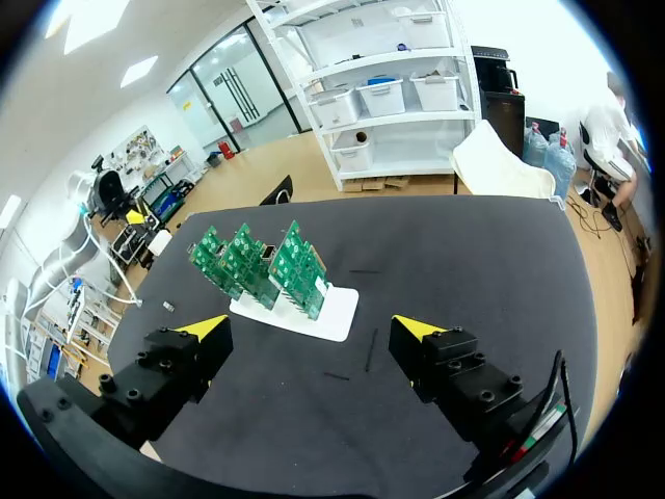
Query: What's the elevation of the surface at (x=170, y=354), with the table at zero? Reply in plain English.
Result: It's 22.8 cm up.
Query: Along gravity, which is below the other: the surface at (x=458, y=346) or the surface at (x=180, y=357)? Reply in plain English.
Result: The surface at (x=458, y=346) is lower.
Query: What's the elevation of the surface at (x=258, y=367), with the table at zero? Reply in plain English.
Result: It's 0.0 cm up.
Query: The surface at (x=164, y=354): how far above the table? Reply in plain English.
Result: It's 22.9 cm up.
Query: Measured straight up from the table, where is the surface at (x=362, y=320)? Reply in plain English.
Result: Its height is 0.0 cm.
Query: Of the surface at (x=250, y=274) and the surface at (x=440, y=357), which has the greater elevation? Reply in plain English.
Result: It's the surface at (x=440, y=357).
